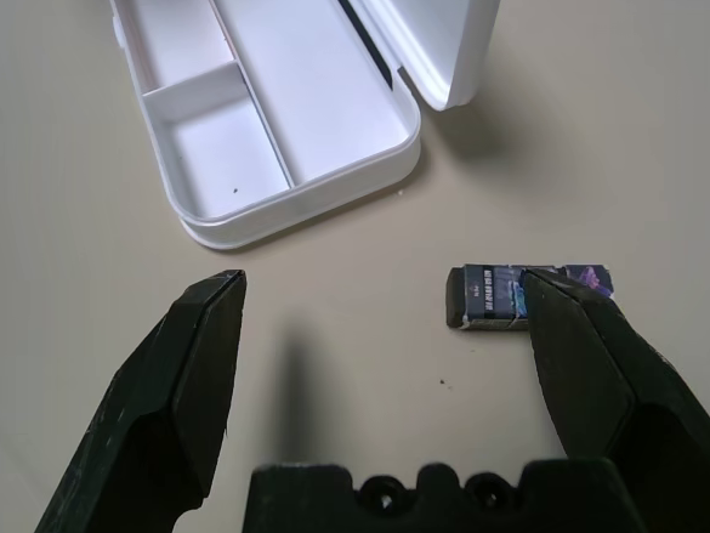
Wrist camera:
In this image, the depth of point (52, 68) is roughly 19.1 cm.
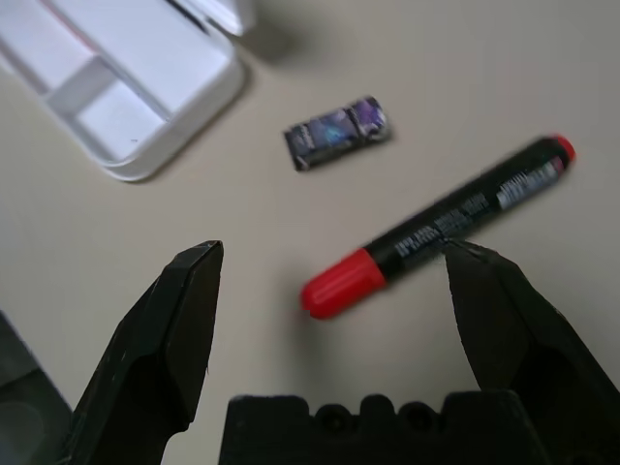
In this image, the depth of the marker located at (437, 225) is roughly 14.9 cm.
